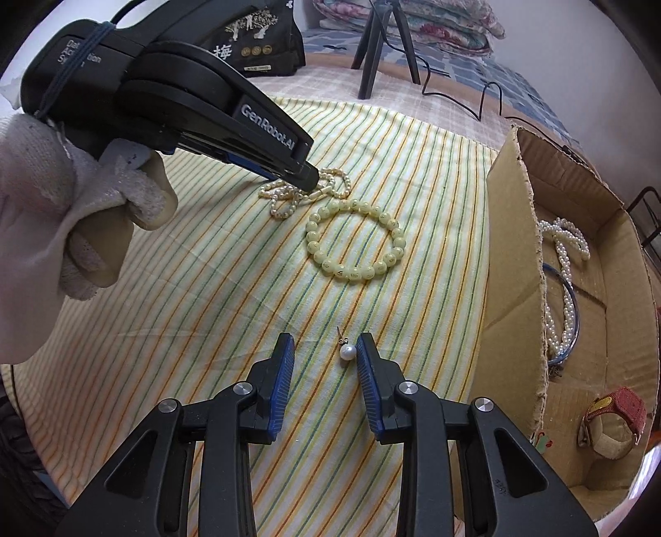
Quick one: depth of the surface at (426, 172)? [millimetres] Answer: 184 mm.
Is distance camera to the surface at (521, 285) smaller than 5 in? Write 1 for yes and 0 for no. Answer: 1
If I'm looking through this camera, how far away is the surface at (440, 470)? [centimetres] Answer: 4.3 cm.
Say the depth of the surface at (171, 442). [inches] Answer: 1.9 in.
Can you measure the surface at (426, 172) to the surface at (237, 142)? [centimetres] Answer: 15.7 cm.
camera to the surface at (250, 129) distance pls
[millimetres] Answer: 74 mm.
